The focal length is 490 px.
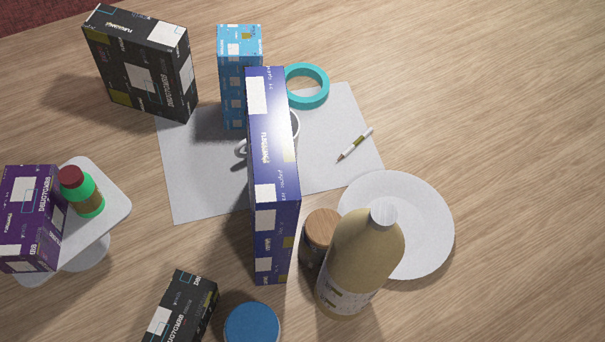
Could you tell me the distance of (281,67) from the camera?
2.039 feet

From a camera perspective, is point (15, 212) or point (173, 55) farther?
point (173, 55)

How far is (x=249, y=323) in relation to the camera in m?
0.665

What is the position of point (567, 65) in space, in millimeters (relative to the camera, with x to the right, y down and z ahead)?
(598, -237, 1097)

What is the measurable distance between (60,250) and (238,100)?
372 millimetres

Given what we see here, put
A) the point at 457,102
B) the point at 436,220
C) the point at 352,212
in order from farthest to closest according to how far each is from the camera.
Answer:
the point at 457,102, the point at 436,220, the point at 352,212

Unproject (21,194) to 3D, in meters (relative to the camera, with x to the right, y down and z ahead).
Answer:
(-0.371, 0.031, 0.641)

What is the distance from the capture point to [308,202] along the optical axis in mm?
871

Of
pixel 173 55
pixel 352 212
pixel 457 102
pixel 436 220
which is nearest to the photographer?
pixel 352 212

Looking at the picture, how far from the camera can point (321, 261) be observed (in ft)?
2.513

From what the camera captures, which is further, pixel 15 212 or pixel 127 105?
pixel 127 105

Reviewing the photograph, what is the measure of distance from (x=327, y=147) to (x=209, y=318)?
1.244ft

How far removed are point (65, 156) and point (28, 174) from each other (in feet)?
0.754

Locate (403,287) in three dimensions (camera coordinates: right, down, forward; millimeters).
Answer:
(168, 194, 807)

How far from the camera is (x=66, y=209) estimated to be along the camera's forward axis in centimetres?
70.4

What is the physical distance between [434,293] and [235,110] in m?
0.469

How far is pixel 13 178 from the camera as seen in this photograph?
0.651 metres

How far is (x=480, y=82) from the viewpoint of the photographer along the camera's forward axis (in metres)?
1.050

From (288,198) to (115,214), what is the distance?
0.318 m

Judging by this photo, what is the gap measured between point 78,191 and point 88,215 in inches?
2.52

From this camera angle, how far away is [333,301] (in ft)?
2.284

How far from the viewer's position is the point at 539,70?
1083 millimetres

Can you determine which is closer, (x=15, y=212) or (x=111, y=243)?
(x=15, y=212)
